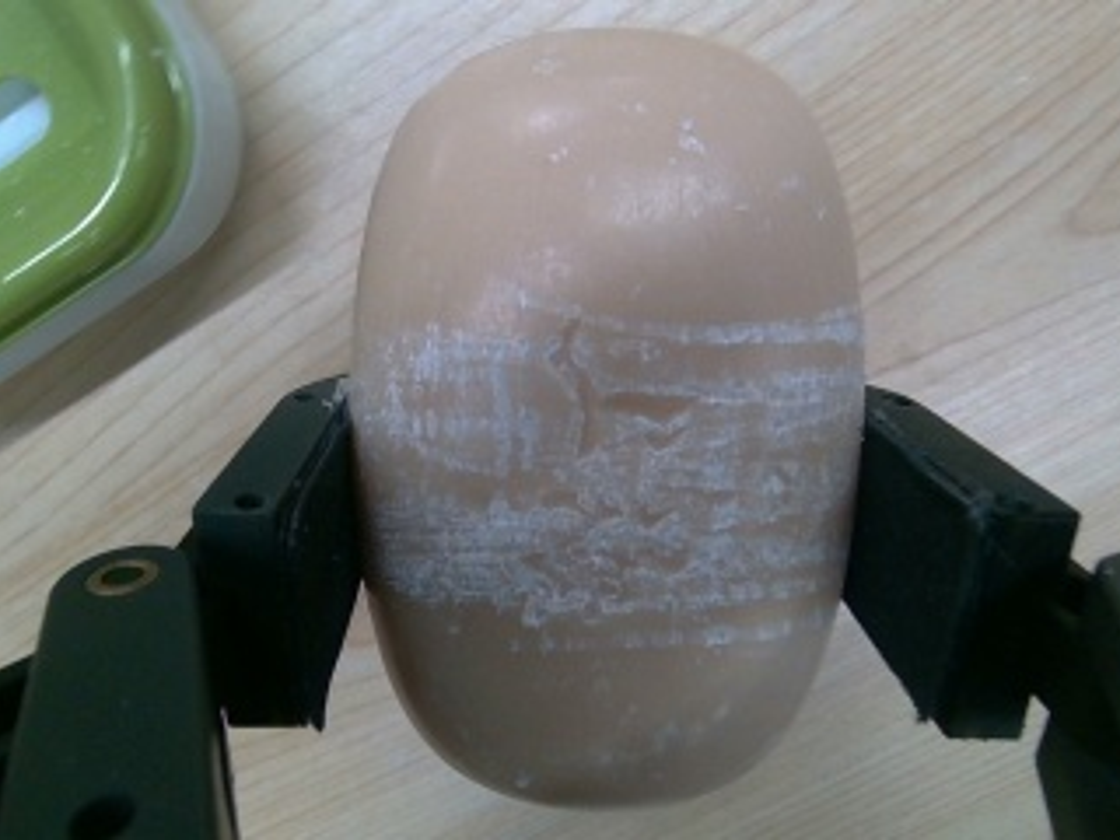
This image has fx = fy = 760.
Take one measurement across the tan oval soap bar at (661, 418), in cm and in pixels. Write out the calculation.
Real size: about 4.7 cm
Opposite edges: (355, 418), (859, 418)
Size in the image = 859 - 355 = 504 px
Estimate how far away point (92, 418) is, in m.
0.14
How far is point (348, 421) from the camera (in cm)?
7.8
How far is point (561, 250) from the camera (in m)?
0.06
